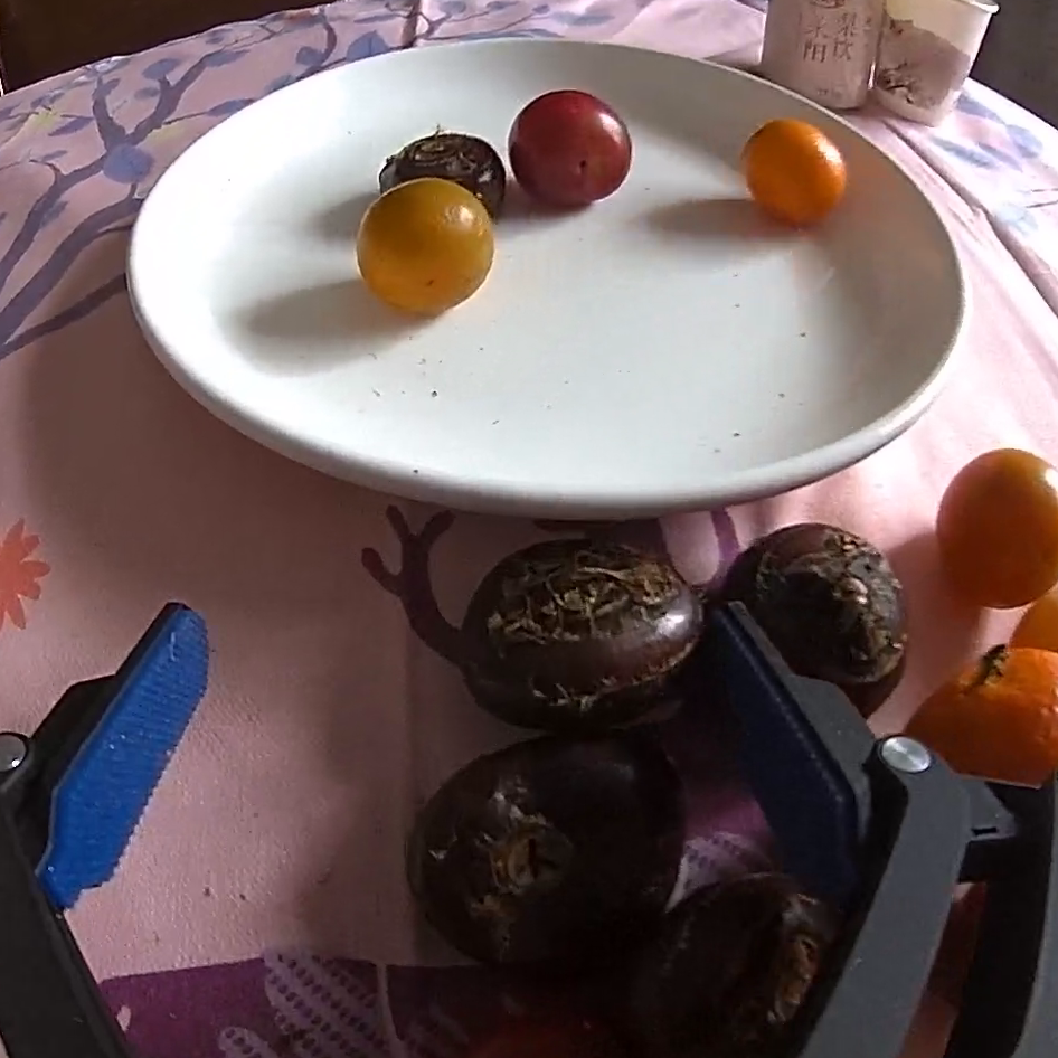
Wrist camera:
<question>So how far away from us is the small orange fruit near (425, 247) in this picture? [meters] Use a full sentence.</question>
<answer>The z-distance from the camera to the small orange fruit near (425, 247) is 0.169 meters.</answer>
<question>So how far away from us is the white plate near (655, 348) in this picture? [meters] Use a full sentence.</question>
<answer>The z-distance from the camera to the white plate near (655, 348) is 0.178 meters.</answer>
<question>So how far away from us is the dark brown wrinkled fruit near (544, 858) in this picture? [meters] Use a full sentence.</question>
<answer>The z-distance from the camera to the dark brown wrinkled fruit near (544, 858) is 0.090 meters.</answer>
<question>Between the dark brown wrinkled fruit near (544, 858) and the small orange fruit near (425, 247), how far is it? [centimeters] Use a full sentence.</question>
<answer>As the crow flies, the small orange fruit near (425, 247) to the dark brown wrinkled fruit near (544, 858) is 13.8 centimeters.</answer>
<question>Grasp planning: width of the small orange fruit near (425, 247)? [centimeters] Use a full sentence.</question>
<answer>The small orange fruit near (425, 247) is roughly 3.5 centimeters across.</answer>
